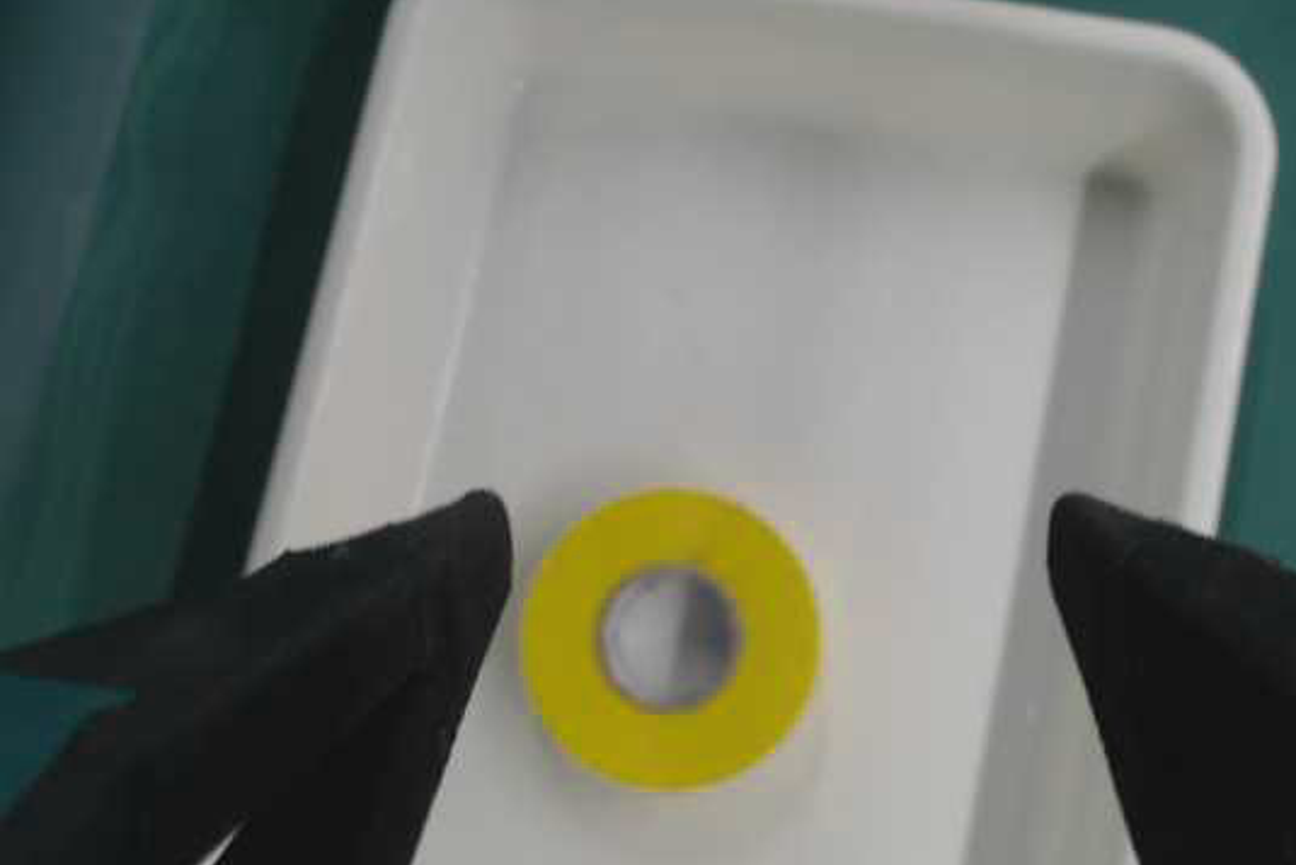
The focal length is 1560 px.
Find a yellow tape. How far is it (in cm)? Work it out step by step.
Position in the image: (626, 742)
Edge pixels: (535, 707), (802, 573)
Apparent size = sqrt((802 - 535)^2 + (707 - 573)^2) = 299 px
Physical size: about 7.5 cm
Distance = focal length * physical size / apparent size = 1560 * 7.5 / 299 = 39.1 cm
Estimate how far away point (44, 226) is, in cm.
44.5
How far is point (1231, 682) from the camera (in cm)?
11.2
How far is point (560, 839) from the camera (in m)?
0.403
